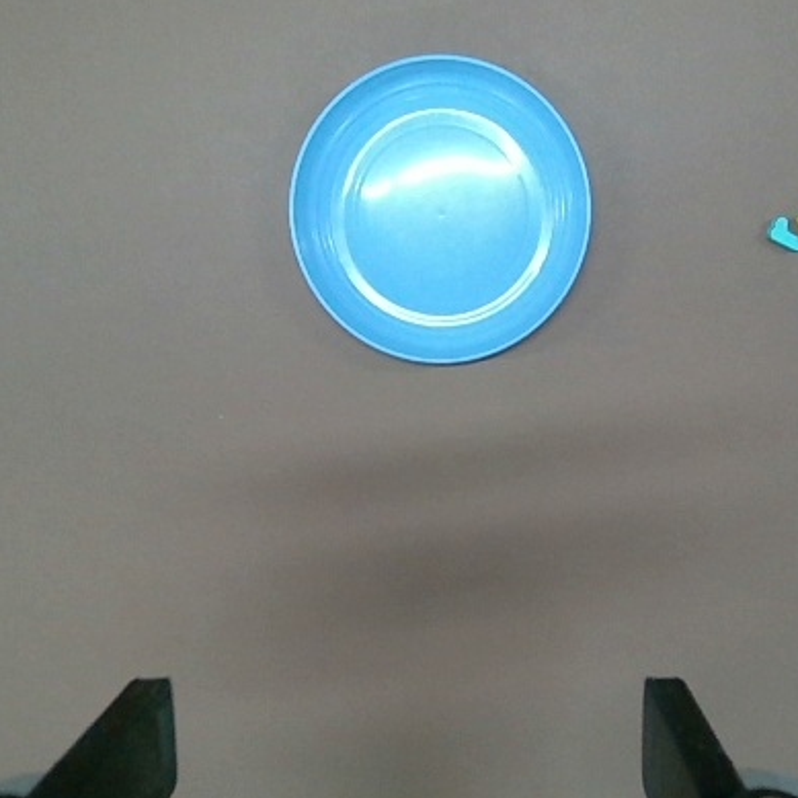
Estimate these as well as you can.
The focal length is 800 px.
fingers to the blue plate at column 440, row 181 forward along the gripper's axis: 39 centimetres
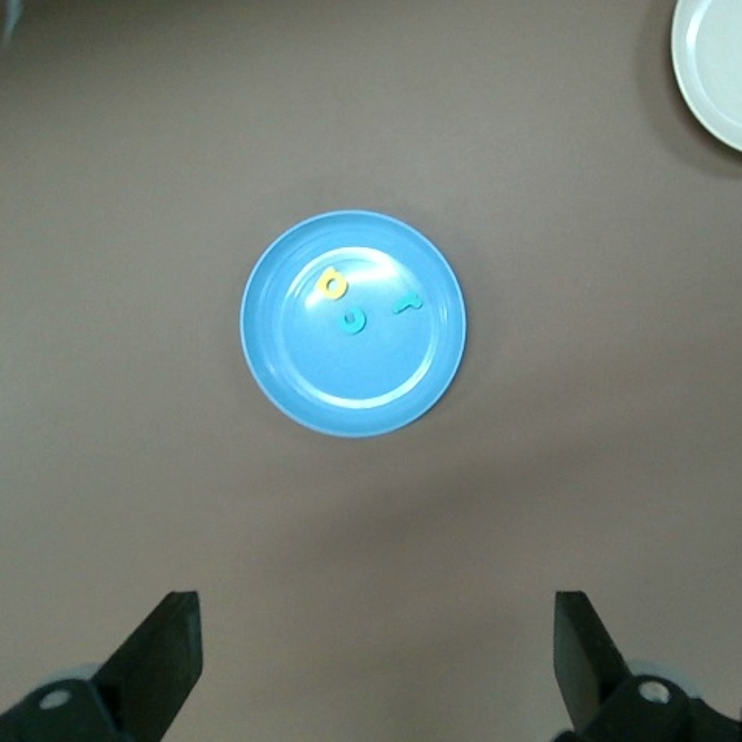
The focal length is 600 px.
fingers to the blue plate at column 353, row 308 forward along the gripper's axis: 38 centimetres
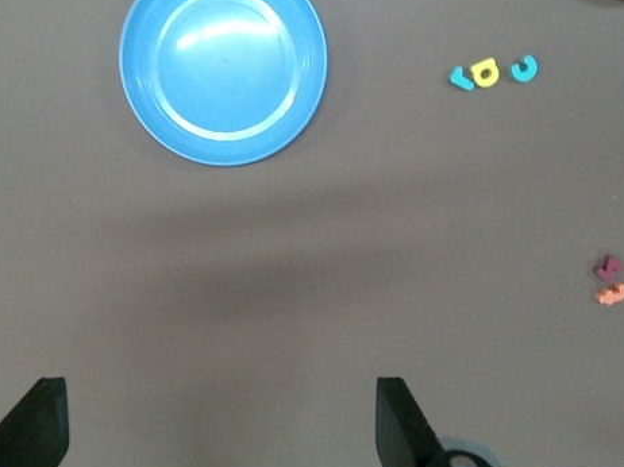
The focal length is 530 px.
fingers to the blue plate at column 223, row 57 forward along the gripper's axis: 37 centimetres
